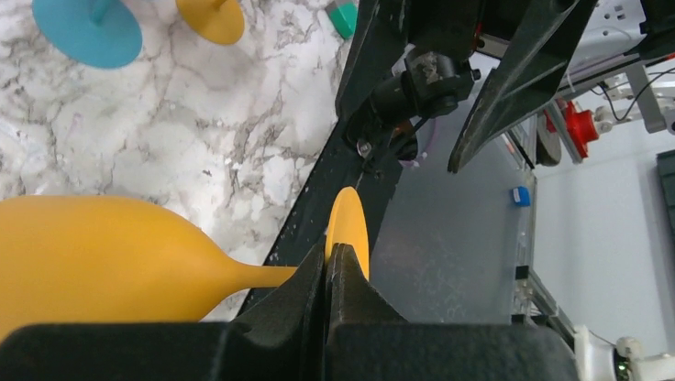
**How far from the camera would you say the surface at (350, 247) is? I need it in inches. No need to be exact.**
5 in.

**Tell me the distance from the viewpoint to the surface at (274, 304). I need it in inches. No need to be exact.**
3 in.

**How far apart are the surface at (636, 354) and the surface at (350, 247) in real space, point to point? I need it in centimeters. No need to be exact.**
97 cm.

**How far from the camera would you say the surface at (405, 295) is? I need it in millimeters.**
524 mm.

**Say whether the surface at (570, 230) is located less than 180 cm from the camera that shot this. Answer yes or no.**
No.

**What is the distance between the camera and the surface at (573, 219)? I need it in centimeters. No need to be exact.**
253 cm.

